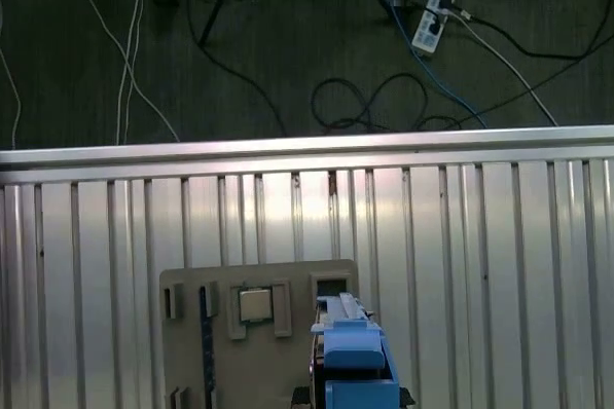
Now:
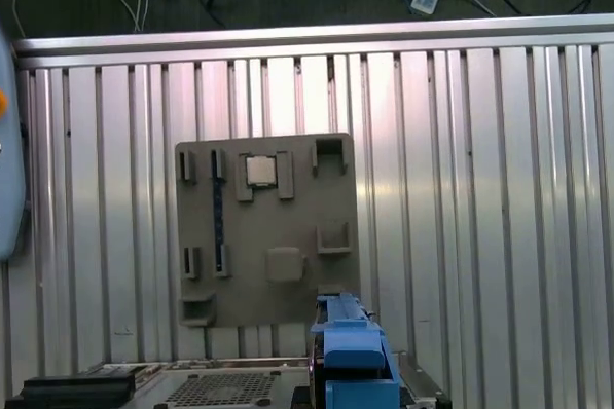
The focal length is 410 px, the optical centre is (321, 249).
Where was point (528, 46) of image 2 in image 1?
[549, 160]
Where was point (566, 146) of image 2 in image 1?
[591, 269]
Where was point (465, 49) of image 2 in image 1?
[481, 163]
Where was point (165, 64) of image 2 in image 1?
[148, 179]
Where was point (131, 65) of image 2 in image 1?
[110, 180]
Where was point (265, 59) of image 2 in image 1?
[260, 174]
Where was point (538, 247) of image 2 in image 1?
[560, 381]
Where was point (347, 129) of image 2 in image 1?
[350, 254]
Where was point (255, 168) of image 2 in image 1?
[249, 302]
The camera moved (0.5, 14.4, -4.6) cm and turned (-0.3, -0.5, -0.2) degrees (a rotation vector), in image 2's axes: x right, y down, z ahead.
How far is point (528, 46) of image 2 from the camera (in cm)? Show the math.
Match in image 1: (549, 160)
Lens distortion: small
Corrected for the turn = (549, 160) rotated by (0.3, 0.5, 0.2) degrees = (554, 158)
Shift in y = 158 - 46 = 112 px
Pixels from centre = 158 - 249 = -91 px
Depth = (focal length * move down - pixels from centre * move ahead) / shift = (410 * 14.4 - (-91) * (-4.6)) / 112 = (5904 - 418.6) / 112 = 5485.4 / 112 = 49.0 cm
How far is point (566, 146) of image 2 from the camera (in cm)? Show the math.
Match in image 1: (591, 269)
Lens distortion: small
Corrected for the turn = (591, 269) rotated by (0.3, 0.5, 0.2) degrees = (596, 268)
Shift in y = 268 - 146 = 122 px
Pixels from centre = 268 - 249 = 19 px
Depth = (focal length * move down - pixels from centre * move ahead) / shift = (410 * 14.4 - 19 * (-4.6)) / 122 = (5904 - (-87.4)) / 122 = 5991.4 / 122 = 49.1 cm
